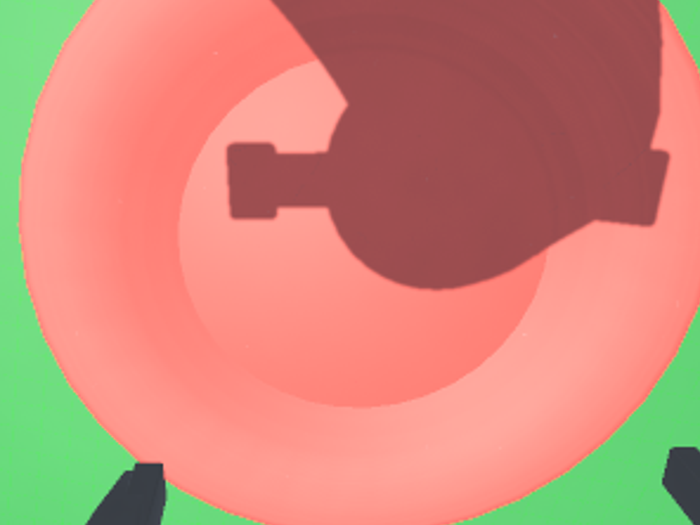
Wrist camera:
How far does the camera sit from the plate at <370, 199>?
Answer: ~0.251 metres
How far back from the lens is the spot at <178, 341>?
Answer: ~0.261 metres
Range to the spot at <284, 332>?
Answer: ~0.267 metres
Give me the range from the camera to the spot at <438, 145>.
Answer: ~0.246 metres
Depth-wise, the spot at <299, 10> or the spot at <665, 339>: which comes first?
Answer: the spot at <299, 10>
